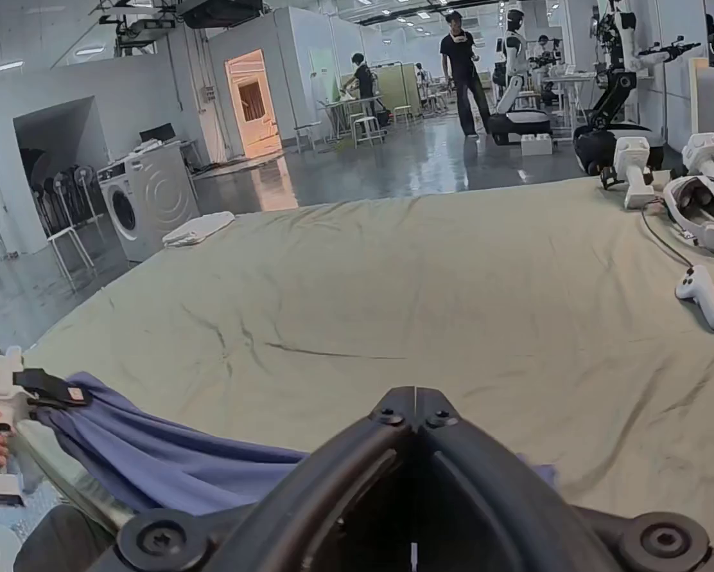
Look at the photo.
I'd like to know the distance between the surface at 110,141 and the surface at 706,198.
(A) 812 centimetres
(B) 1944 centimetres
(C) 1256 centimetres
(A)

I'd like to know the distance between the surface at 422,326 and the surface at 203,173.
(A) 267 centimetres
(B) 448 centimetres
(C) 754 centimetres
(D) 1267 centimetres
(C)

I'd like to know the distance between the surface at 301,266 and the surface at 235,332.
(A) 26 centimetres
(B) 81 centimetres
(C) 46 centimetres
(A)

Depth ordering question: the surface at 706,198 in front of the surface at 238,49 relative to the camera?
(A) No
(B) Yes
(B)

